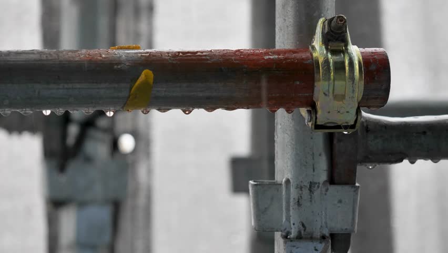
- depth at the metal scaffold clamp near (335,78): 0.64 meters.
- depth at pixel (73,105): 0.65 meters.
- depth at pixel (275,196): 0.75 meters.
- depth at pixel (27,87): 0.64 meters.
- depth at pixel (145,67): 0.65 meters.
- distance from the metal scaffold clamp near (335,78) to pixel (73,105): 0.21 meters.
- range pixel (275,196) to pixel (27,87): 0.25 meters.
